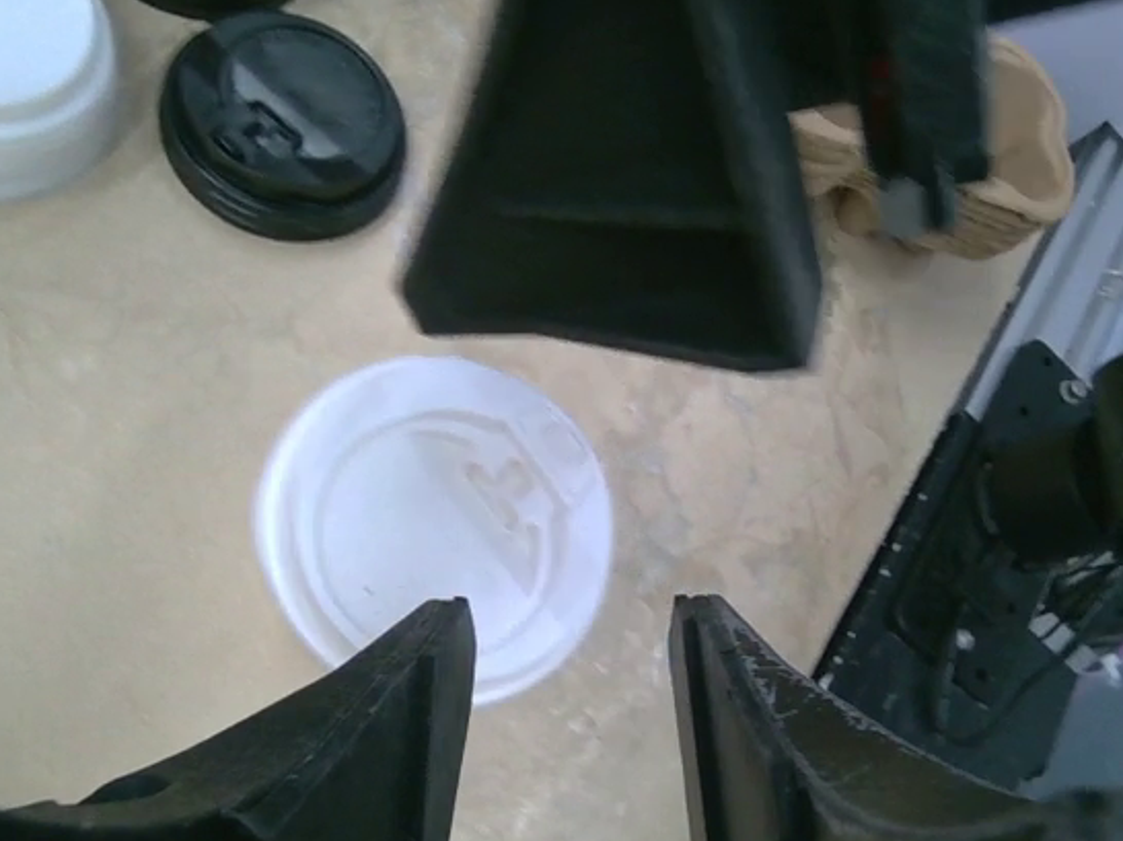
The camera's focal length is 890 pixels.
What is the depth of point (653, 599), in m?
0.365
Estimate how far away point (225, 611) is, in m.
0.296
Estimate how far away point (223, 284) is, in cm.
32.2
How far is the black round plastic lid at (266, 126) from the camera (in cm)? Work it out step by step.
True span ~ 8.6 cm
Edge pixels: (161, 126), (404, 126)
Span in pixels = 404 - 161 = 243 px
Distance = focal length * true span / span in pixels = 890 * 8.6 / 243 = 31.5 cm
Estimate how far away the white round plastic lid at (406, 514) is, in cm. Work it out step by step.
True span ~ 8.6 cm
Edge pixels: (264, 476), (610, 569)
Span in pixels = sqrt((610 - 264)**2 + (569 - 476)**2) = 358 px
Distance = focal length * true span / span in pixels = 890 * 8.6 / 358 = 21.4 cm
